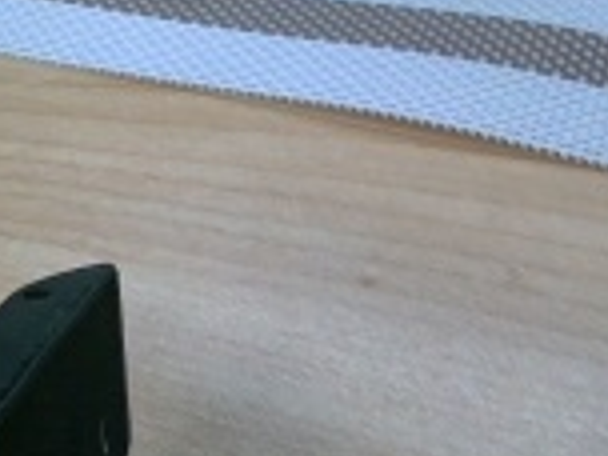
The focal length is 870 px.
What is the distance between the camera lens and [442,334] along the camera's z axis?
11.8 cm

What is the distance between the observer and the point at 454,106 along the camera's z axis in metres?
0.139

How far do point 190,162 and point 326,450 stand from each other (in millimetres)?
53

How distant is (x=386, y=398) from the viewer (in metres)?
0.114

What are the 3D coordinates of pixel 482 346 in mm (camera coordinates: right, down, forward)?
(24, 16, 116)

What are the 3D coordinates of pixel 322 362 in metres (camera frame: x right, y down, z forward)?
(0.003, 0.018, 0.118)

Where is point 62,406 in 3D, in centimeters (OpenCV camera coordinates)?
(-2.1, 1.6, 7.7)

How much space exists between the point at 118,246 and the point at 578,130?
7.3 cm

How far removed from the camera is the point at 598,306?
11.8 centimetres

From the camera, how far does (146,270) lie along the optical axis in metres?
0.130

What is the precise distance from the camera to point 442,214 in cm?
12.9

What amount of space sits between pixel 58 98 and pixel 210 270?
0.046 m

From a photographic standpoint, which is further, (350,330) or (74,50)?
(74,50)

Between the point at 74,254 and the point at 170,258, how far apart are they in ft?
0.049

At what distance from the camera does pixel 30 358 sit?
0.241ft

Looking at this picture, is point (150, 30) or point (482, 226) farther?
point (150, 30)

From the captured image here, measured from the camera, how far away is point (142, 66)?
15.3 centimetres

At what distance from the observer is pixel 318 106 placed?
14.3 centimetres

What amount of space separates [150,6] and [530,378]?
96mm

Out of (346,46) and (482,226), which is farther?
(346,46)

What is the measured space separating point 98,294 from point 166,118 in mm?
64
